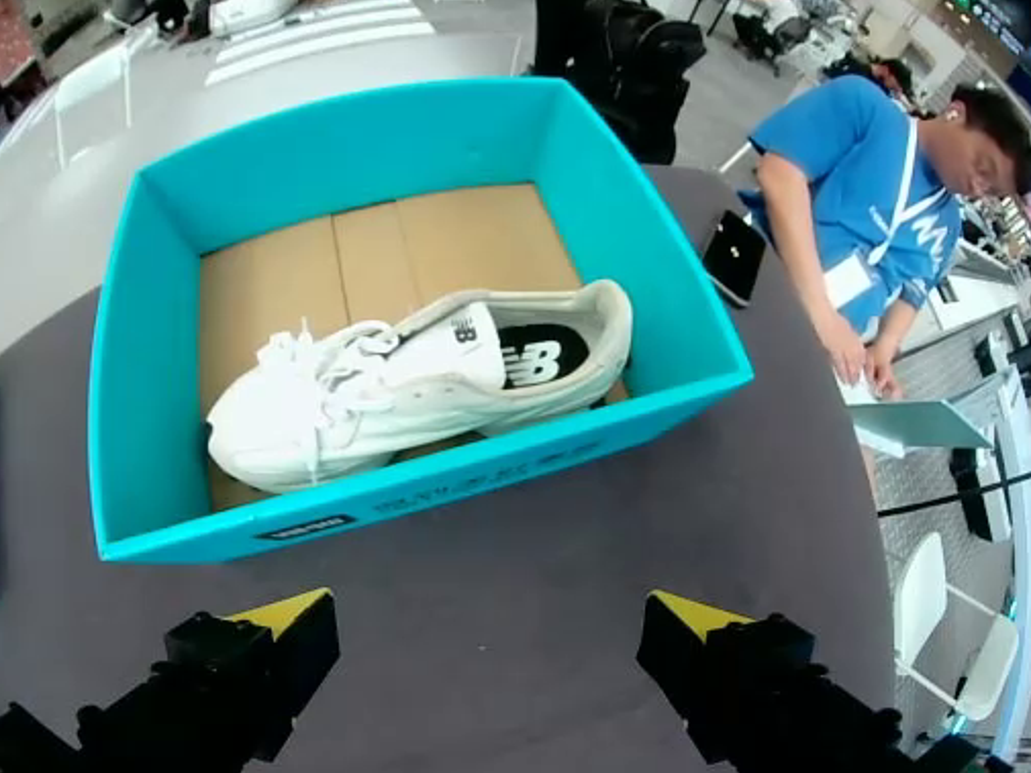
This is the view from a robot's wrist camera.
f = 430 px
Question: Tell me if the white sneaker is wider than 10 cm.
(a) Yes (b) No
Answer: b

Question: Which one is more in the foreground, the black phone or the white sneaker?
(a) the white sneaker (b) the black phone
Answer: a

Question: Compute the norm of the vector from the black phone at (735, 247) to the white sneaker at (482, 359).
(a) 21 cm (b) 40 cm (c) 137 cm (d) 74 cm
Answer: b

